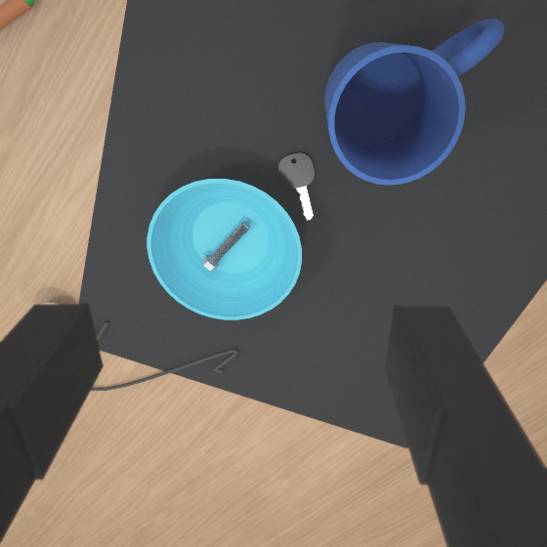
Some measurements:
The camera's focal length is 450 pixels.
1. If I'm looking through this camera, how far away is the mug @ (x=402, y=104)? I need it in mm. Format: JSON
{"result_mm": 307}
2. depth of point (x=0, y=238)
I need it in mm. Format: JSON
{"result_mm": 388}
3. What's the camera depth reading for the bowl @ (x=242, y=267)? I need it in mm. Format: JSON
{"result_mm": 376}
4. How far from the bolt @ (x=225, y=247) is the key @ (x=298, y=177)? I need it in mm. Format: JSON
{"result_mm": 80}
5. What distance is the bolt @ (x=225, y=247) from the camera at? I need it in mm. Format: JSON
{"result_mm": 359}
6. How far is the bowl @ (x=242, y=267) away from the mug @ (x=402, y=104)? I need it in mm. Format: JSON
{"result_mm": 174}
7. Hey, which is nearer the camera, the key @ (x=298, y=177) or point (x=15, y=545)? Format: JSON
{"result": "key @ (x=298, y=177)"}
